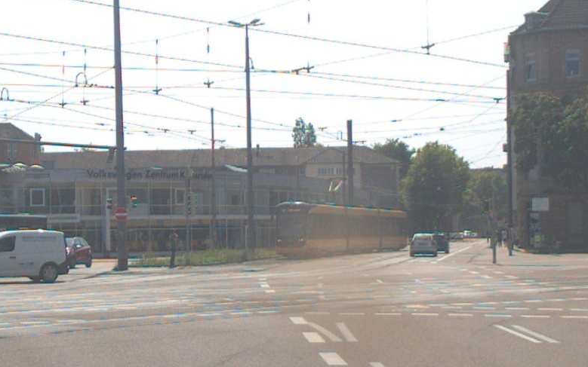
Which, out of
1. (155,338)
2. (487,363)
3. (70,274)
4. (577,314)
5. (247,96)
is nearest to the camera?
(487,363)

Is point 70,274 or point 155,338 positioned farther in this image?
point 70,274

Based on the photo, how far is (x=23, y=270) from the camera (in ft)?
139

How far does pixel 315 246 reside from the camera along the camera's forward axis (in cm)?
7707

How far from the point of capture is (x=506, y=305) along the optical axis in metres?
25.7

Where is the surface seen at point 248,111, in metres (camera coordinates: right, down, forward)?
(-2.90, -4.33, 77.19)

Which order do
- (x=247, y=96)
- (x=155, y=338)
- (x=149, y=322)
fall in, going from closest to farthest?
(x=155, y=338) → (x=149, y=322) → (x=247, y=96)

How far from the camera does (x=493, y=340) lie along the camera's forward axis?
18.8 m

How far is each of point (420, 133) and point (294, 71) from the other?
28538mm

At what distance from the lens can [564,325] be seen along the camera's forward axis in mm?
21223

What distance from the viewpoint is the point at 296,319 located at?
22.1 meters

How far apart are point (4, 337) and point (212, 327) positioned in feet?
11.7

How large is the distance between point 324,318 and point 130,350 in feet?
19.7

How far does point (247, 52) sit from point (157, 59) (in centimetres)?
4223

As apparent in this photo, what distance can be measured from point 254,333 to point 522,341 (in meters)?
4.13

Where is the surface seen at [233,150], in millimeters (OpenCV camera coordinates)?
(-3341, -1755, 67511)

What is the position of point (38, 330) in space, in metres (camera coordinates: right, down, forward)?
(-4.16, 2.28, 19.61)

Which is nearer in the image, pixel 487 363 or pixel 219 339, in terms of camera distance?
pixel 487 363

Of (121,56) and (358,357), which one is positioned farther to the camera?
(121,56)

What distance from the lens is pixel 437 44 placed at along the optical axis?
29.3 metres

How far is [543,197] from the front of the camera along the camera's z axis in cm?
7642

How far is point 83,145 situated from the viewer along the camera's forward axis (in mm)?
55469

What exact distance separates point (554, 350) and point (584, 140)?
215ft
